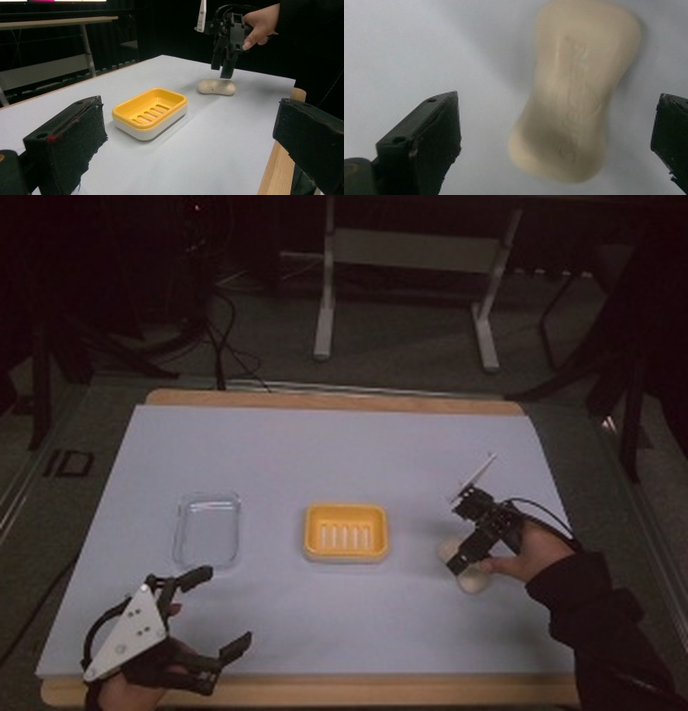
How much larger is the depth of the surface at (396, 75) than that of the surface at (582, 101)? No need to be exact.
0.05 m
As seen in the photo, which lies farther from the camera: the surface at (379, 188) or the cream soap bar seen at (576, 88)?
the cream soap bar seen at (576, 88)
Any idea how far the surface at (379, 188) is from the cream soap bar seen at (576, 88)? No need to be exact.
0.08 m
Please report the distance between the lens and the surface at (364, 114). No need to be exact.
0.17 m
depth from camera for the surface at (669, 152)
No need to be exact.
0.09 m
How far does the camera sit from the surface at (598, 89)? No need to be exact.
0.12 m
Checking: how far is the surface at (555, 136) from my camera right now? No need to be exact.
0.12 m
